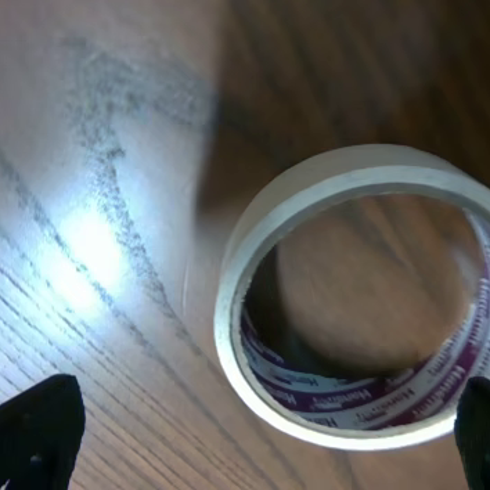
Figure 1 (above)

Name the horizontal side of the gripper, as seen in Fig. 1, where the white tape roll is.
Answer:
Right
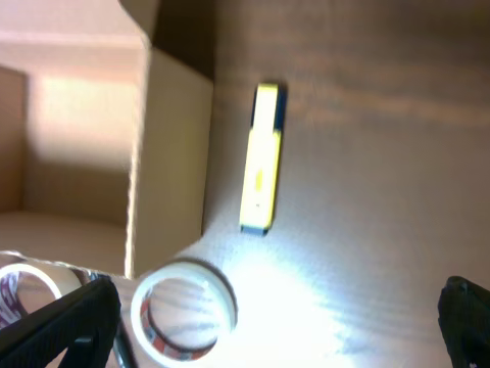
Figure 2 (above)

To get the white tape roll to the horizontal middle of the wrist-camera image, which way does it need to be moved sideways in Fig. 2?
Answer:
Right
